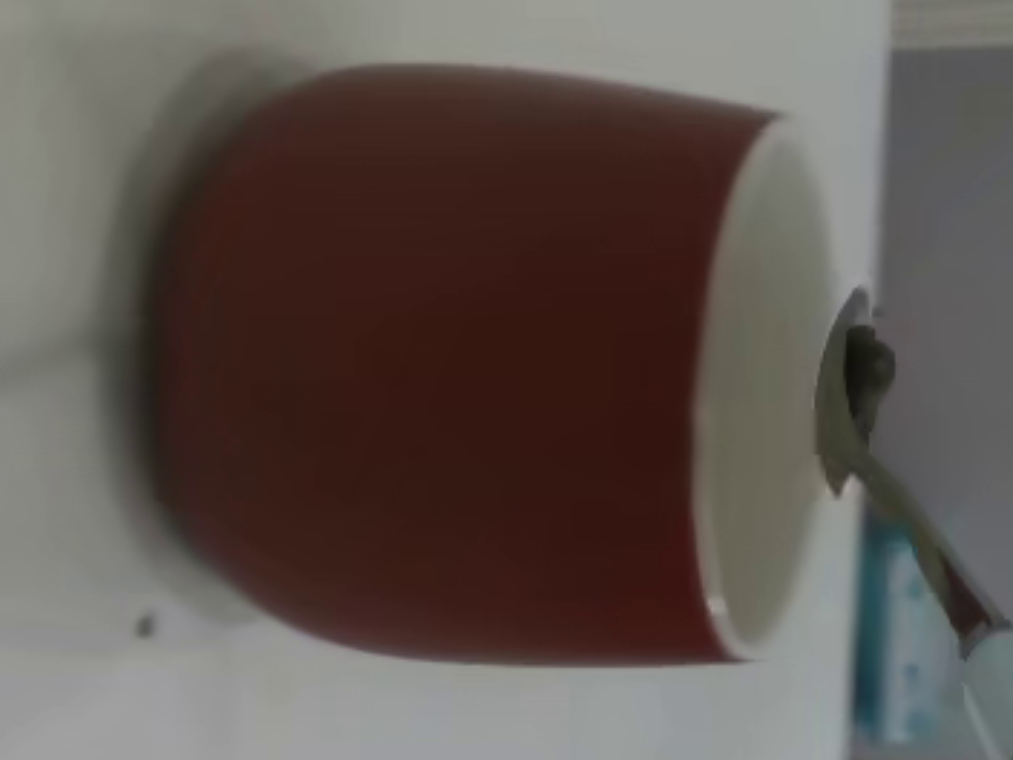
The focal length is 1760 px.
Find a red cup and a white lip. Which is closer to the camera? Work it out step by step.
Red cup: pixel (487, 341), depth ≈ 23.9 cm
White lip: pixel (755, 490), depth ≈ 27.3 cm
Compare the depths: 23.9 < 27.3
Closer to the camera: red cup
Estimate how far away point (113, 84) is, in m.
0.256
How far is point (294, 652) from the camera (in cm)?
31.7
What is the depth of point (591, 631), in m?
0.252
